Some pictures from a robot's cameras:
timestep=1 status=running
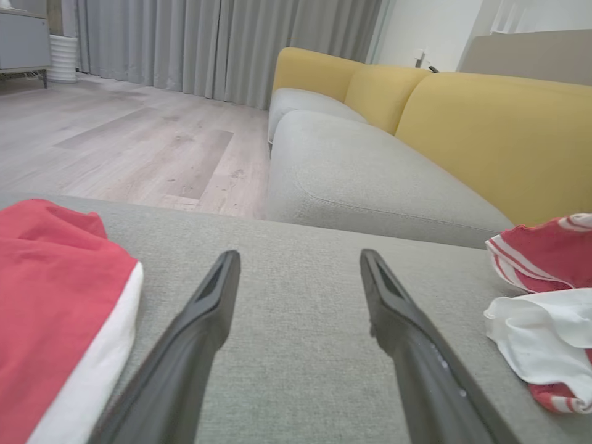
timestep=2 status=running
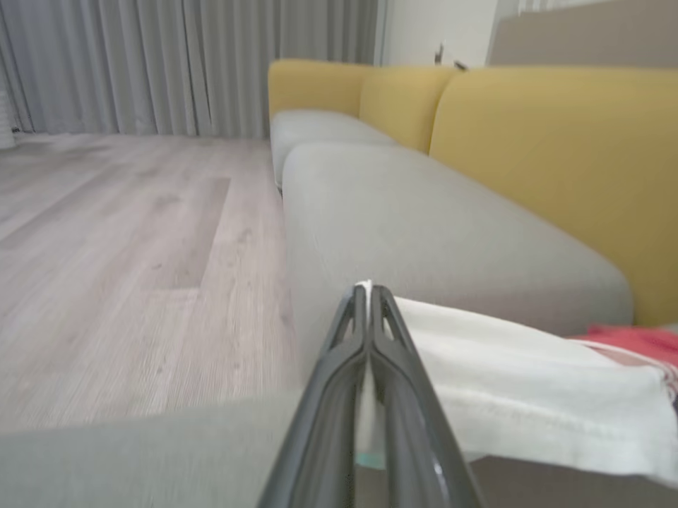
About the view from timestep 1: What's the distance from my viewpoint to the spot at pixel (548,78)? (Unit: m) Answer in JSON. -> {"estimate_m": 1.08}
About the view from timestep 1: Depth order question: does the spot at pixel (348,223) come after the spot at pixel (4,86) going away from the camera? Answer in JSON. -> {"estimate": false}
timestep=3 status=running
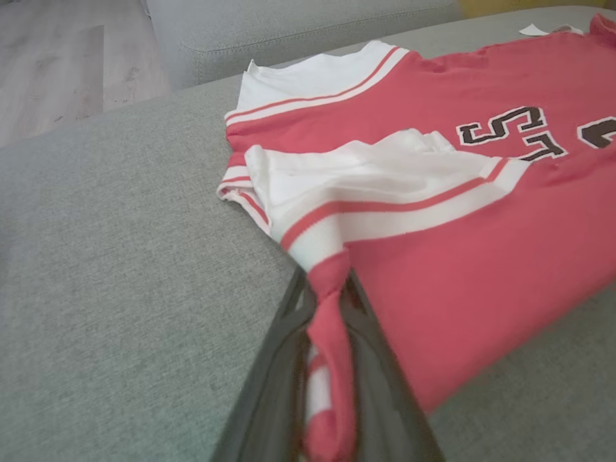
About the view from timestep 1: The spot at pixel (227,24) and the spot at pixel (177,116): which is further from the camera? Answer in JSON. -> {"estimate": "spot at pixel (227,24)"}
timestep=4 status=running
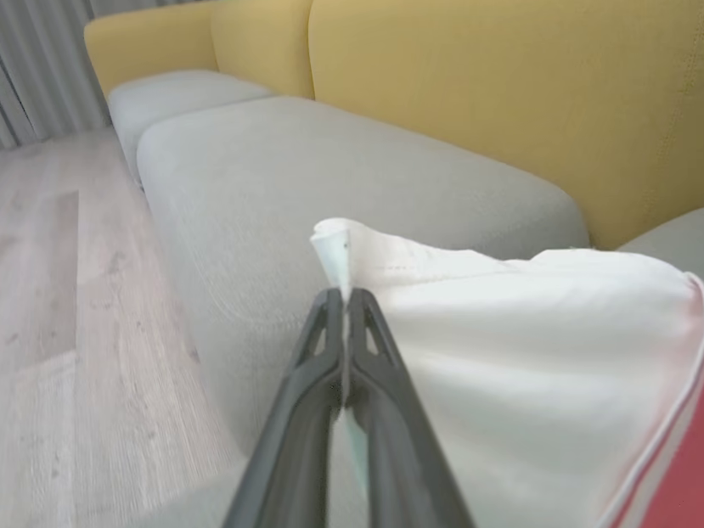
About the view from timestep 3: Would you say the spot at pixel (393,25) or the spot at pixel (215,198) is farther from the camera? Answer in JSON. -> {"estimate": "spot at pixel (393,25)"}
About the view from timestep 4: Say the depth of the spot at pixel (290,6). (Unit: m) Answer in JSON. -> {"estimate_m": 1.36}
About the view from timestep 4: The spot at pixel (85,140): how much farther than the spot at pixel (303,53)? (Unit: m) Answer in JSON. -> {"estimate_m": 1.16}
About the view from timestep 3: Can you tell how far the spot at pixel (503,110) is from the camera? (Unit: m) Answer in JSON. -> {"estimate_m": 0.21}
